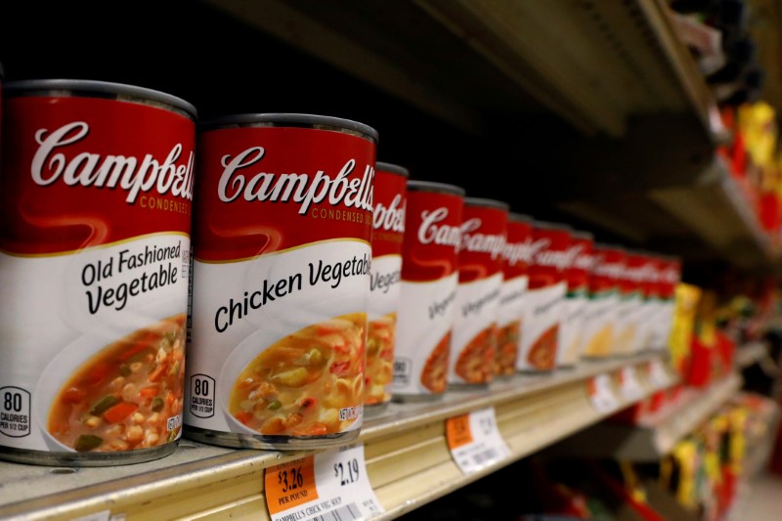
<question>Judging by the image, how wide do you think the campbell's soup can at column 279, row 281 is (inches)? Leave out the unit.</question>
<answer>2.2</answer>
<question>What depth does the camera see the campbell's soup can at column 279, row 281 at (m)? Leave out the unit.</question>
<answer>0.341</answer>
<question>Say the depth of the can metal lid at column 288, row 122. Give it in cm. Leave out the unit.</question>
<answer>33.8</answer>
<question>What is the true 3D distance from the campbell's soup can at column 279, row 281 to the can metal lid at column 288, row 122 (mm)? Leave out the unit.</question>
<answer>50</answer>
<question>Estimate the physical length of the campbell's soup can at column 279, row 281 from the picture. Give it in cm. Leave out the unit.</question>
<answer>10.7</answer>
